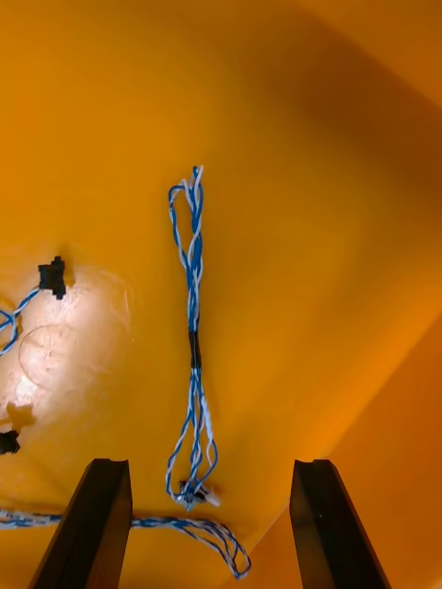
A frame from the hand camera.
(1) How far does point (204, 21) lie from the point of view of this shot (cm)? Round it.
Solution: 11 cm
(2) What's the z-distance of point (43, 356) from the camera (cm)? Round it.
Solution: 15 cm
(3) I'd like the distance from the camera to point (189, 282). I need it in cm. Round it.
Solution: 14 cm
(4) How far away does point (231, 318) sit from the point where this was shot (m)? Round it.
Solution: 0.15 m
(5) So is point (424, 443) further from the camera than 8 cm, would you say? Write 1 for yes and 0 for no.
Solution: 1
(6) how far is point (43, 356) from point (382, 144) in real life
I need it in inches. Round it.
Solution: 6 in
